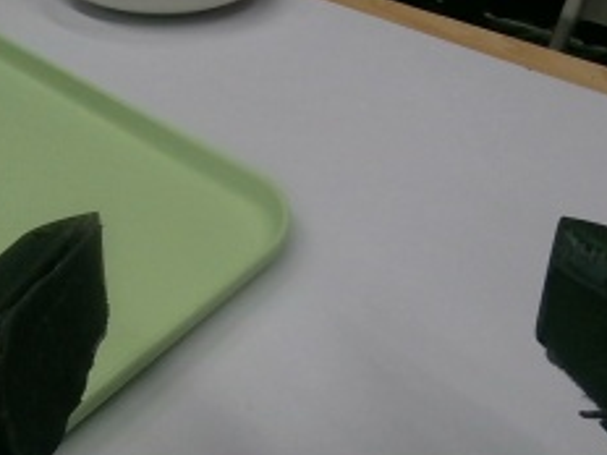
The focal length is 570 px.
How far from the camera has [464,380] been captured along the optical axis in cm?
19.8

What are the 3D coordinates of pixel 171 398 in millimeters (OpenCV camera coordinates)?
(-43, 55, 181)

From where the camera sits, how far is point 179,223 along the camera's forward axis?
24.0 cm

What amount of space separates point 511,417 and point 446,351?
30mm

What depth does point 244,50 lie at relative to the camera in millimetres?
376

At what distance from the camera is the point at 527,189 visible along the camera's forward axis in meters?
0.287

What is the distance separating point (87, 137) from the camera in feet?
0.923

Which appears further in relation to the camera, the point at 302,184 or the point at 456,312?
the point at 302,184

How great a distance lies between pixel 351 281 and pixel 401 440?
0.068 meters

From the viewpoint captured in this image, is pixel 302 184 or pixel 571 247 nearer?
pixel 571 247

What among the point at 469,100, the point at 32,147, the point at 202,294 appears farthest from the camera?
the point at 469,100

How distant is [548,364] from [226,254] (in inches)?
4.94

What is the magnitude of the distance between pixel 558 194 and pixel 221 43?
23.2 centimetres

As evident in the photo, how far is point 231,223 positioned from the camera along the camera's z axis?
0.795 feet

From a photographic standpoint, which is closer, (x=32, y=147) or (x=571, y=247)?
(x=571, y=247)

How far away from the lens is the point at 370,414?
18.5 centimetres

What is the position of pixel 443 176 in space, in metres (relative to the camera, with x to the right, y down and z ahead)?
(0.069, -0.025, 0.288)

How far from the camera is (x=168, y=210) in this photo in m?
0.246

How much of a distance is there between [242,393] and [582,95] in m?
0.299

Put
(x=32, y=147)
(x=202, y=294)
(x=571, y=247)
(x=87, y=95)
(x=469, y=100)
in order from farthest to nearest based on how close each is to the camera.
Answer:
(x=469, y=100) → (x=87, y=95) → (x=32, y=147) → (x=202, y=294) → (x=571, y=247)

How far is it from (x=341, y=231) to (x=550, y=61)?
0.296m

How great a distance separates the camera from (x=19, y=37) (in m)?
0.365

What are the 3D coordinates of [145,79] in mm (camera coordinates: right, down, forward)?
(-96, -89, 337)
